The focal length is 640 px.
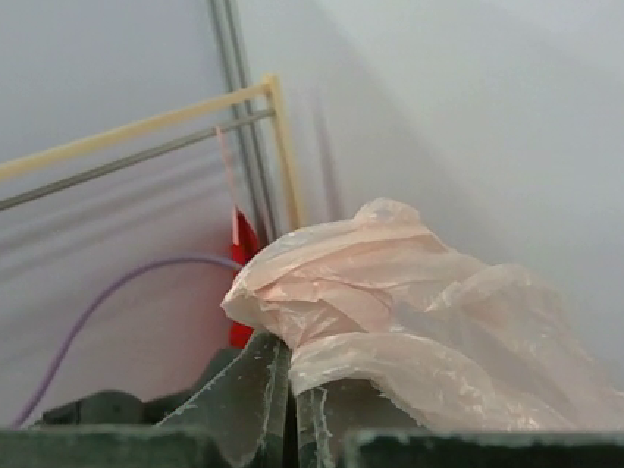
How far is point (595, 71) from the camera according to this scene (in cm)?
61.3

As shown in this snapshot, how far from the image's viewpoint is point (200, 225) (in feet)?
3.158

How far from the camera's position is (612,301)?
68.1 cm

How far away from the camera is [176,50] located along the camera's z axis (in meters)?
0.890

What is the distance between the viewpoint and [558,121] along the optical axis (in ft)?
2.142

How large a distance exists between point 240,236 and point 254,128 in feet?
0.532

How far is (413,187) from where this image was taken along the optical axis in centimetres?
80.6

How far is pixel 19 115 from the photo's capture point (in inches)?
29.86

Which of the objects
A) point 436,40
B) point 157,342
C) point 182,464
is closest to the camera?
point 182,464

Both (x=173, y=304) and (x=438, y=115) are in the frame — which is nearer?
(x=438, y=115)

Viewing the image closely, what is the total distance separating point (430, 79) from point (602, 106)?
195mm

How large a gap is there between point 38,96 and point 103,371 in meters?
0.383

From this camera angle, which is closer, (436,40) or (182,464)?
(182,464)

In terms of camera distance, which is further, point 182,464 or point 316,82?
point 316,82

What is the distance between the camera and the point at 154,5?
85.7 centimetres

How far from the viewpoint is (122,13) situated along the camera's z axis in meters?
0.829

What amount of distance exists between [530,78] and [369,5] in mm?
218

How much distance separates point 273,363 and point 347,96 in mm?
757

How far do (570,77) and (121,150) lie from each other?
0.539m

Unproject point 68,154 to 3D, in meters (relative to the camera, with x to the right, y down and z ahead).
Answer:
(-0.269, -0.087, 0.694)

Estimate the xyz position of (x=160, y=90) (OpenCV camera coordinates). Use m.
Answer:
(-0.211, -0.200, 0.882)

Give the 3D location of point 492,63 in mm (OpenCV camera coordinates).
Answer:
(191, -181, 680)

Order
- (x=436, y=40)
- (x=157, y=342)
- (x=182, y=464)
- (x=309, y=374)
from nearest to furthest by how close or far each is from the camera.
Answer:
(x=182, y=464) → (x=309, y=374) → (x=436, y=40) → (x=157, y=342)
